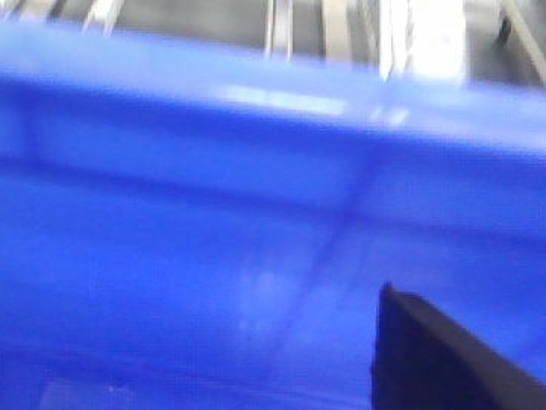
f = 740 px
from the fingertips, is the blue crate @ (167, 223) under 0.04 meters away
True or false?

False

